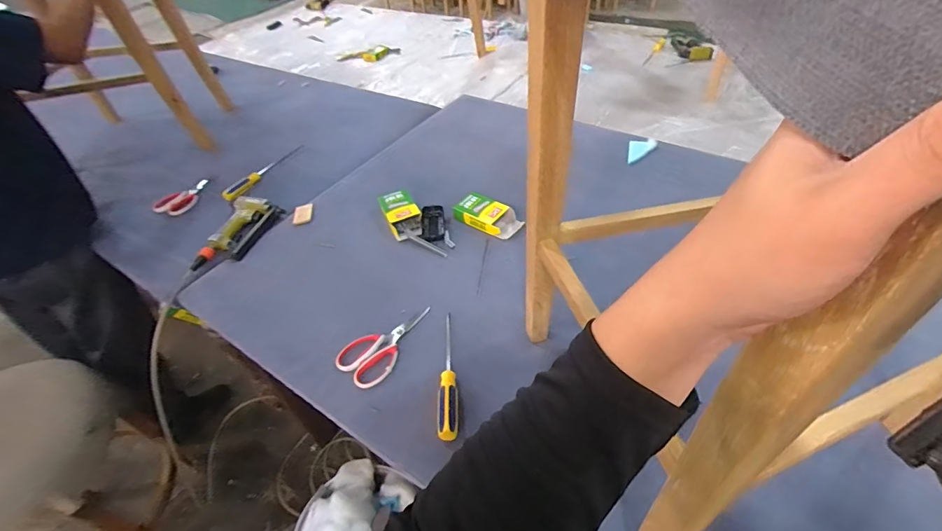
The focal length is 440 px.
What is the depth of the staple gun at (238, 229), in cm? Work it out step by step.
Edge pixels: (194, 271), (266, 199)
Actual size across the view ≈ 24.5 cm
Apparent size = sqrt((266 - 194)^2 + (271 - 199)^2) = 102 px
Distance from the camera = focal length * actual size / apparent size = 440 * 24.5 / 102 = 105.7 cm
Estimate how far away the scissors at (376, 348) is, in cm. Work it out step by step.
Edge pixels: (336, 355), (428, 313)
Actual size across the view ≈ 18.4 cm
Apparent size = sqrt((428 - 336)^2 + (355 - 313)^2) = 101 px
Distance from the camera = focal length * actual size / apparent size = 440 * 18.4 / 101 = 80.2 cm
